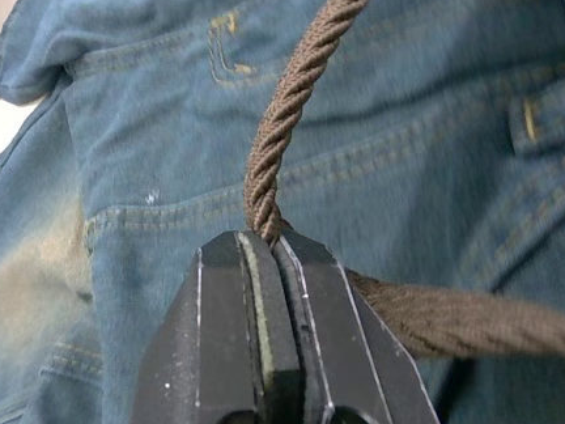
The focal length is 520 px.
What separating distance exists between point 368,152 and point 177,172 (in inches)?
3.93

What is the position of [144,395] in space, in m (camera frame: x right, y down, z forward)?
(-0.016, 0.022, 0.059)

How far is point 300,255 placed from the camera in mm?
80

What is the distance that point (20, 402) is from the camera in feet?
0.983

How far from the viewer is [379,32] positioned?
16.5cm

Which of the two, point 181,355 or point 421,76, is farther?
point 421,76

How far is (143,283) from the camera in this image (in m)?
0.227

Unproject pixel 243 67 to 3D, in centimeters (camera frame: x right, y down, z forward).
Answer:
(-1.6, -6.0, 21.5)

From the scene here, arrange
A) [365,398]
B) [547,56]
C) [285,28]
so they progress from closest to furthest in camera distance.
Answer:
[365,398]
[547,56]
[285,28]

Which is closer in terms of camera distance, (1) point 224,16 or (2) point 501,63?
(2) point 501,63

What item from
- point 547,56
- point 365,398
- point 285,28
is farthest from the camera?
point 285,28

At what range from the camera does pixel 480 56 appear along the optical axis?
14.3 cm

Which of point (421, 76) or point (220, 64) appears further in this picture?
point (220, 64)

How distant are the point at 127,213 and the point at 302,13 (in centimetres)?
12.1

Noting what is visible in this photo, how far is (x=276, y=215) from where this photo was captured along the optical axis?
0.306 feet

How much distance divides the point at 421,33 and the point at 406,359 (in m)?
0.120

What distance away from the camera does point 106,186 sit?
0.838 feet

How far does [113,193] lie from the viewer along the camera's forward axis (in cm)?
25.1

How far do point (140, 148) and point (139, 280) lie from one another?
0.214 ft

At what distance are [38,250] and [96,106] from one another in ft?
0.343

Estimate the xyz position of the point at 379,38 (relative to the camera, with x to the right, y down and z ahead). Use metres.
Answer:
(0.030, -0.055, 0.165)

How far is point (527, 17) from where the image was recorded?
136mm

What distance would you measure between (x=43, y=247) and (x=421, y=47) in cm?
25.3
